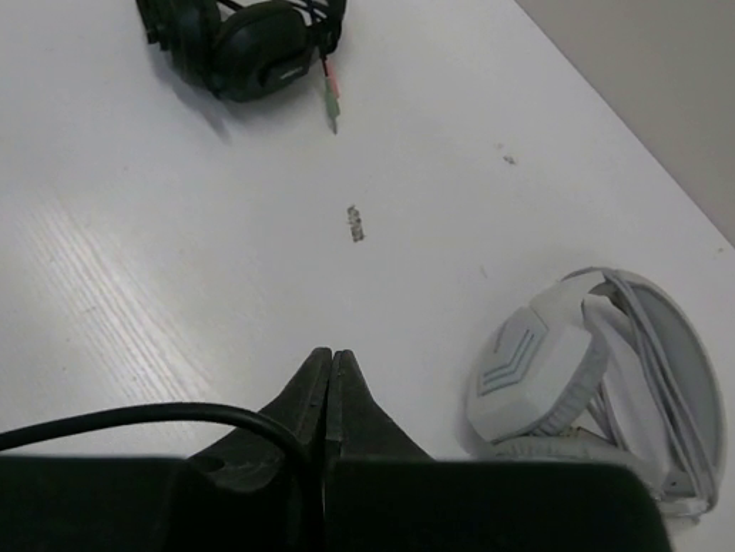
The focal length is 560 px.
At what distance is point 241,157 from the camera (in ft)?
1.472

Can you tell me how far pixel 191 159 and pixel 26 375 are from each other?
0.642 feet

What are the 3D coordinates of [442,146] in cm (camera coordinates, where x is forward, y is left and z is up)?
(50.4, -6.7, 11.6)

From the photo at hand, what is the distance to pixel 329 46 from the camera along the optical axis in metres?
0.470

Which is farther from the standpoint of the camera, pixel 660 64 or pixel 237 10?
pixel 660 64

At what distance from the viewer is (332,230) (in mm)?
449

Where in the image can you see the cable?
(157, 415)

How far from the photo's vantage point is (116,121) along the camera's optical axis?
430 millimetres

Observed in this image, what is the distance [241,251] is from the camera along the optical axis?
42.2cm

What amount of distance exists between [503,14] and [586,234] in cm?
24.7

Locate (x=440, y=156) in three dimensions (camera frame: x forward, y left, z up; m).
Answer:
(0.501, -0.065, 0.106)

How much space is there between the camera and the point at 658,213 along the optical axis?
1.794 feet

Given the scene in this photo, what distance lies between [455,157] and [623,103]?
198 mm

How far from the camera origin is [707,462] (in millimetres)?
395

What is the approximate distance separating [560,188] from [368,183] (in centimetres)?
18.6

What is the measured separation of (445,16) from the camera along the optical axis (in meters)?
0.559

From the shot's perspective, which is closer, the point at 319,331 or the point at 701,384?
the point at 319,331

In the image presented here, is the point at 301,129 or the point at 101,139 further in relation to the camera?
the point at 301,129
